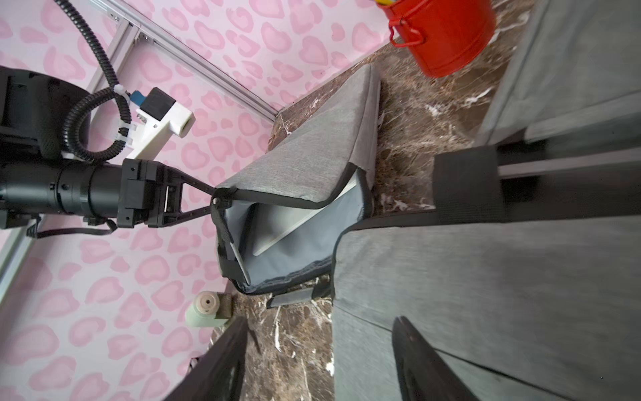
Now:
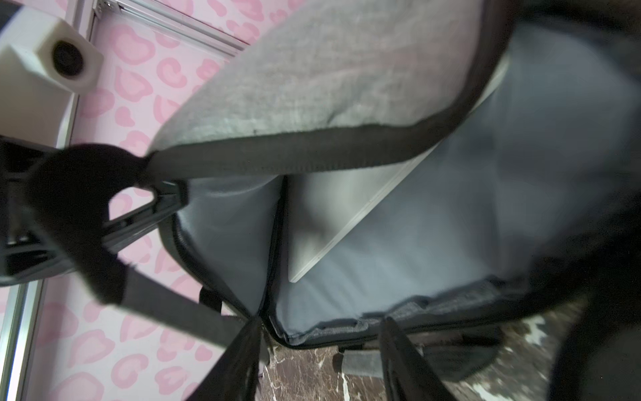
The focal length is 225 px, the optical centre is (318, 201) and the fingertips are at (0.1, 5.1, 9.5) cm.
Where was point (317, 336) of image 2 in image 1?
[263, 286]
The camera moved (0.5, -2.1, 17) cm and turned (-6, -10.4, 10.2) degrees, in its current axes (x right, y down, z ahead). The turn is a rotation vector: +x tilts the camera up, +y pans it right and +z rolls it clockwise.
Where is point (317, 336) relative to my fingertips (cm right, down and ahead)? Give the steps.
Same point in image 1: (263, 286)
Lens distortion: small
With the camera's turn undone = (263, 286) rotated by (6, 10.4, -10.2) degrees = (319, 263)
Disparity in y = 263 - 336 = -73 px
Pixels from centre = 263 - 201 = 62 px
Depth = (focal length · move down - pixels from centre · move ahead) / disparity = (225 · (-2.1) - 62 · 17) / (-73) = (-472.5 - 1054) / (-73) = -1526.5 / (-73) = 20.9 cm
Right of the camera ≈ 0.0 cm
Down from the camera ≈ 11.7 cm
From the fingertips = (right, down, depth) - fingertips = (0.0, 11.7, 20.9) - (0.1, 5.1, 9.5) = (-0.1, 6.6, 11.4) cm
Would the fingertips close on that exact spot? no
